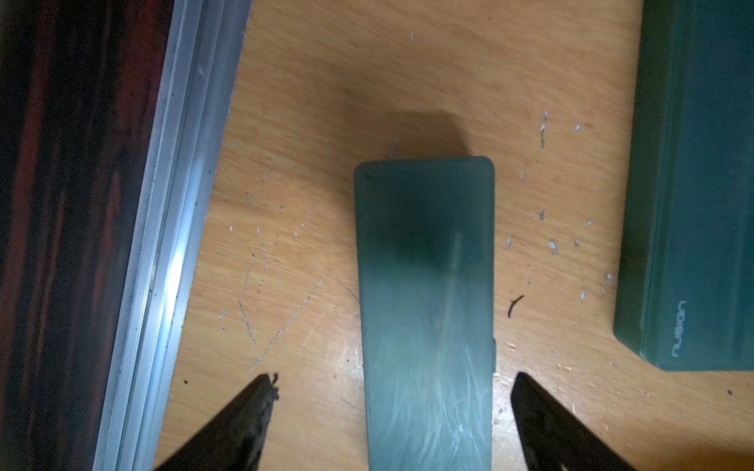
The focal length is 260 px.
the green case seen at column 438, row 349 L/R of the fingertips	right
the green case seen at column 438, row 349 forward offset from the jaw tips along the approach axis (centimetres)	2.3
